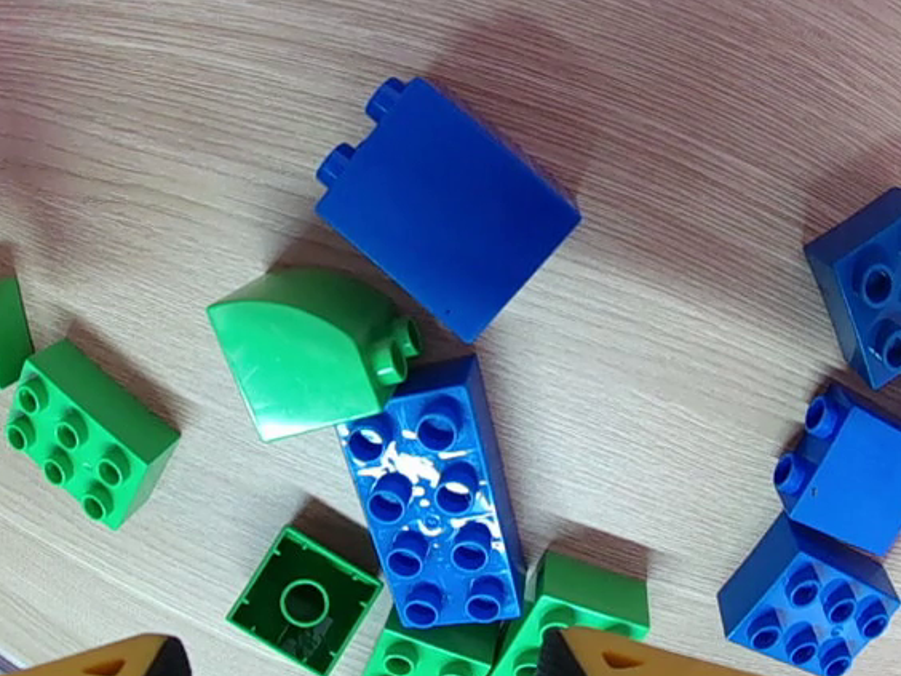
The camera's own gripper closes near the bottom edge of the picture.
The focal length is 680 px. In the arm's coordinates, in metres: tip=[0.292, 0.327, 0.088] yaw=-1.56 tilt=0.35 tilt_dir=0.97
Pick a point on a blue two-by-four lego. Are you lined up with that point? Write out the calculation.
Blue two-by-four lego: at (809, 598)
Where the gripper would land: (441, 486)
Offset right in the image ≈ 0.097 m
Offset up in the image ≈ -0.027 m
Image right, in the arm's axes = (cos(yaw), sin(yaw)) = (cos(-1.56), sin(-1.56)) = (0.011, -1.000)
Image up, in the arm's axes = (-sin(yaw), cos(yaw)) = (1.000, 0.011)
Move = offset right * image right + offset up * image up = 0.097 * (0.011, -1.000) + (-0.027) * (1.000, 0.011) = (-0.026, -0.097) m
New position = tip + move = (0.292, 0.327) + (-0.026, -0.097) = (0.266, 0.230) m
Distance to move = sqrt((-0.026)^2 + (-0.097)^2) = 0.100 m
Lined up (within 0.02 m)? 0.100 >= 0.02, so no
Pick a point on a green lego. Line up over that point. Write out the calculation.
Green lego: at (317, 349)
Where the gripper would land: (441, 486)
Offset right in the image ≈ -0.024 m
Offset up in the image ≈ 0.032 m
Image right, in the arm's axes = (cos(yaw), sin(yaw)) = (cos(-1.56), sin(-1.56)) = (0.011, -1.000)
Image up, in the arm's axes = (-sin(yaw), cos(yaw)) = (1.000, 0.011)
Move = offset right * image right + offset up * image up = -0.024 * (0.011, -1.000) + 0.032 * (1.000, 0.011) = (0.032, 0.024) m
New position = tip + move = (0.292, 0.327) + (0.032, 0.024) = (0.324, 0.351) m
Distance to move = sqrt(0.032^2 + 0.024^2) = 0.040 m
Lined up before the move (within 0.02 m)? 0.040 >= 0.02, so no
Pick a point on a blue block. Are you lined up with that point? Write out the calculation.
Blue block: at (432, 197)
Where the gripper would land: (441, 486)
Offset right in the image ≈ -0.001 m
Offset up in the image ≈ 0.063 m
Image right, in the arm's axes = (cos(yaw), sin(yaw)) = (cos(-1.56), sin(-1.56)) = (0.011, -1.000)
Image up, in the arm's axes = (-sin(yaw), cos(yaw)) = (1.000, 0.011)
Move = offset right * image right + offset up * image up = -0.001 * (0.011, -1.000) + 0.063 * (1.000, 0.011) = (0.063, 0.002) m
New position = tip + move = (0.292, 0.327) + (0.063, 0.002) = (0.355, 0.329) m
Distance to move = sqrt(0.063^2 + 0.002^2) = 0.063 m
Lined up (within 0.02 m)? 0.063 >= 0.02, so no
